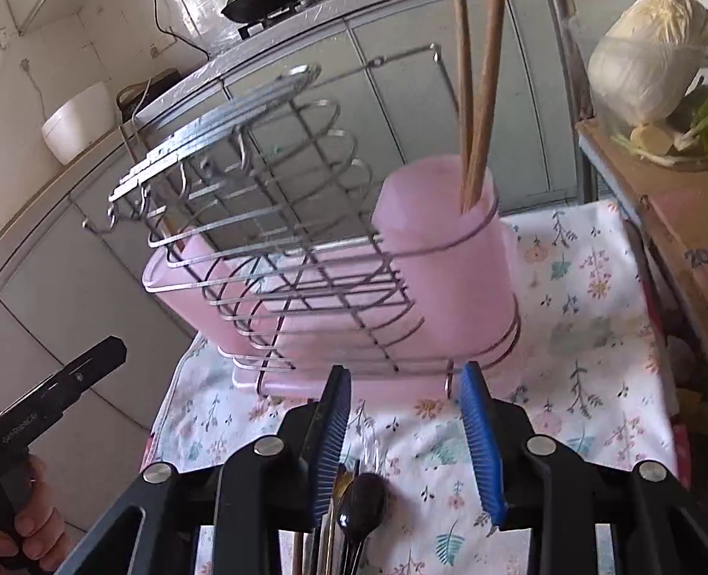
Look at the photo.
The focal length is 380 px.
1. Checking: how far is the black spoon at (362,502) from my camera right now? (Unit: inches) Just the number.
9.6
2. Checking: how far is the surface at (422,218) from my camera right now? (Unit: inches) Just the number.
6.6
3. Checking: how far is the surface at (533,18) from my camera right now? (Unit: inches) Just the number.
26.8
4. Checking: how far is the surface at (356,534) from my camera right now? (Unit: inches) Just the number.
8.9
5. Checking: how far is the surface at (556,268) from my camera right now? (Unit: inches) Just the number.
12.2
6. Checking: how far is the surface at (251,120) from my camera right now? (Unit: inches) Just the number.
5.5
